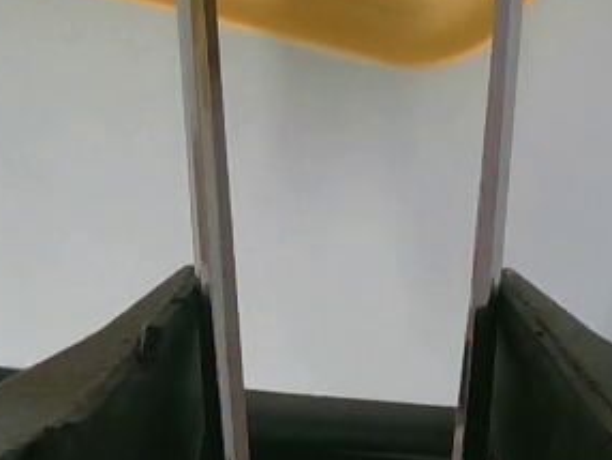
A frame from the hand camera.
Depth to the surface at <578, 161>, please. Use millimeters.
242 mm
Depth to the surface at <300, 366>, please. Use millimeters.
286 mm
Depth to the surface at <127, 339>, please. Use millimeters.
105 mm
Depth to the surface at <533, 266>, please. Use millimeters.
259 mm
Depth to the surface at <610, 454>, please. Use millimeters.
72 mm
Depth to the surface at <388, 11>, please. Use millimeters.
222 mm
